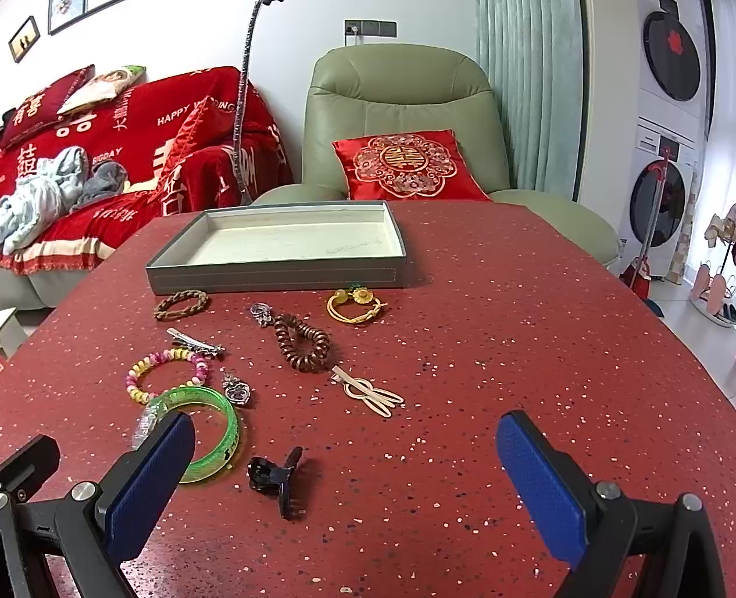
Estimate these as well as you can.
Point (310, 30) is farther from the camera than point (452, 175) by 41.4 centimeters.
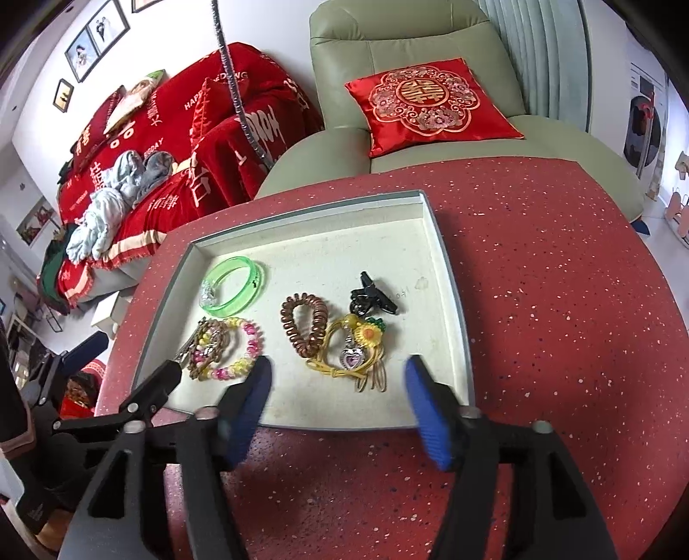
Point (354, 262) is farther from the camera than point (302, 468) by 9.3 centimeters.
